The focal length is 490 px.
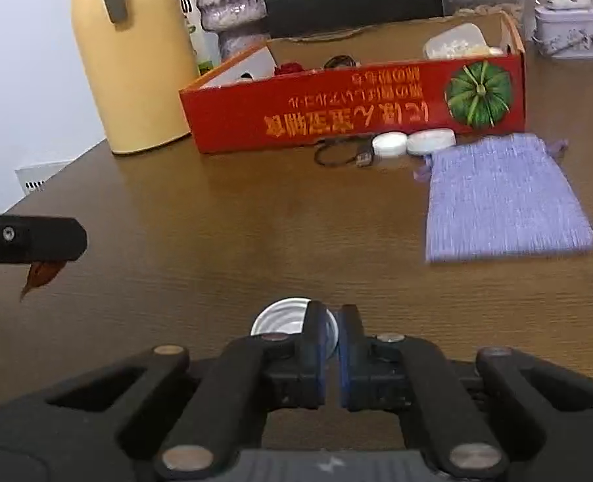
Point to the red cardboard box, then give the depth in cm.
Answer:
(355, 113), 41.9 cm

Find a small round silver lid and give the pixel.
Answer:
(279, 319)

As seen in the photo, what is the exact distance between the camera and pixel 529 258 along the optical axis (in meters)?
0.247

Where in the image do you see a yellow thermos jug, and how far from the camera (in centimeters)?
(125, 39), 49.3 centimeters

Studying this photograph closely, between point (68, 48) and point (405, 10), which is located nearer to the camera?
point (405, 10)

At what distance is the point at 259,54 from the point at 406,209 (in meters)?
0.390

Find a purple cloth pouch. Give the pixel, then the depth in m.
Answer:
(507, 200), 0.291 m

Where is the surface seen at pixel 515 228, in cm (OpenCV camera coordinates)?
(12.7, -0.6, 26.5)

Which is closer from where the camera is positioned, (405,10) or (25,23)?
(405,10)

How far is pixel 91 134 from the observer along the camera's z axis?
1108 mm

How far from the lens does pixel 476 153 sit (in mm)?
349

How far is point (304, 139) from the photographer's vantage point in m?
0.451

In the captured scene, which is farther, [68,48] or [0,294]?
[68,48]

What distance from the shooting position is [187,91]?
46.2 cm

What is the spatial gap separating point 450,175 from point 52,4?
1036 millimetres

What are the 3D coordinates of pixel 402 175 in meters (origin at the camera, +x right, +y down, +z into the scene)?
(0.080, -0.049, 0.362)

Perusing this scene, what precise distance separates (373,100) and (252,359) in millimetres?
356

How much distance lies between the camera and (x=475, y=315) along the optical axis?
22.4cm

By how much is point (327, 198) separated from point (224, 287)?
110 mm

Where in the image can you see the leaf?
[40,274]

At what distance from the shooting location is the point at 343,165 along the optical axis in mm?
402

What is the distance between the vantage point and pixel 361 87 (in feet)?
1.320
